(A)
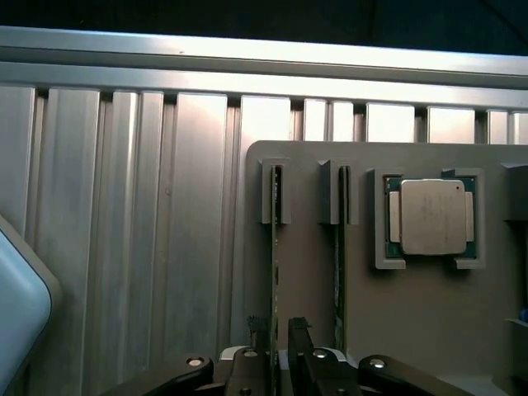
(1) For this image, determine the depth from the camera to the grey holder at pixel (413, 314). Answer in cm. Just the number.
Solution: 19.3
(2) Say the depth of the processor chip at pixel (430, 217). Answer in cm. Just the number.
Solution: 18.2
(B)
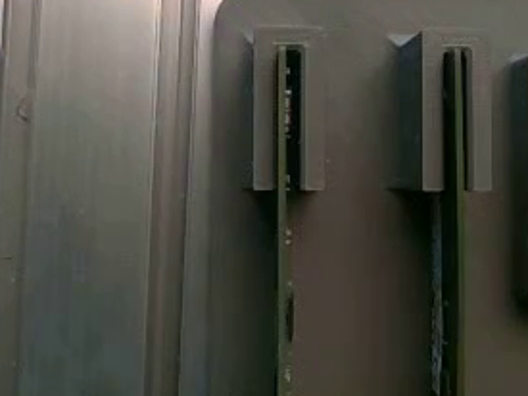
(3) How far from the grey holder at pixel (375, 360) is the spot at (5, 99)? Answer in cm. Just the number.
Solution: 11.3
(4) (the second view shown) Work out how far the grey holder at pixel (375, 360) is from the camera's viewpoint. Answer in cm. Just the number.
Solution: 18.5
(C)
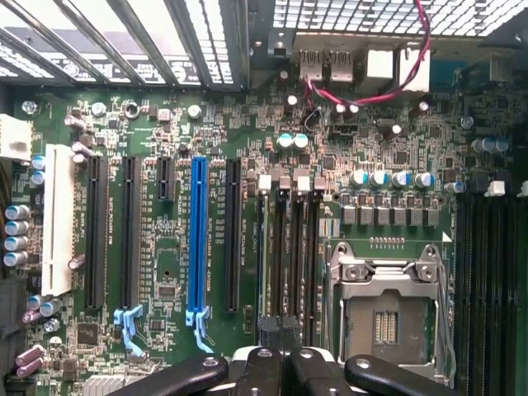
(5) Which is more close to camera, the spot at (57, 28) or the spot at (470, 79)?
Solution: spot at (57, 28)
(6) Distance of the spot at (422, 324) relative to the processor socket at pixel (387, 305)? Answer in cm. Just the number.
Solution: 2.5
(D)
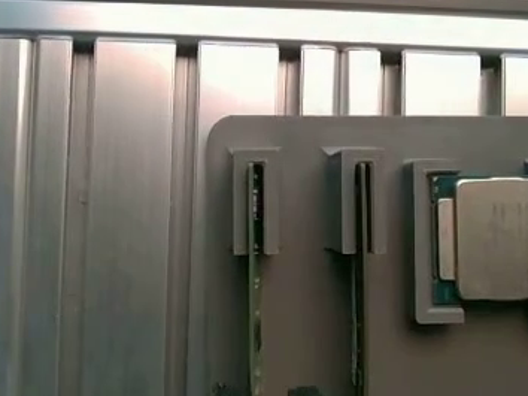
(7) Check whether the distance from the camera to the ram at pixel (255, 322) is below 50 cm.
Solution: yes
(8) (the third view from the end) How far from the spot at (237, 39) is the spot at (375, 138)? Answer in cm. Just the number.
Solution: 4.2
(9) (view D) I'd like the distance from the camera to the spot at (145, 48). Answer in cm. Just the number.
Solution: 22.5
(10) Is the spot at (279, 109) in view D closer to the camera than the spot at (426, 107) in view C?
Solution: no
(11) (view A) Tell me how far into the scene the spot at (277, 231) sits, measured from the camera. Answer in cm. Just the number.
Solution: 19.3
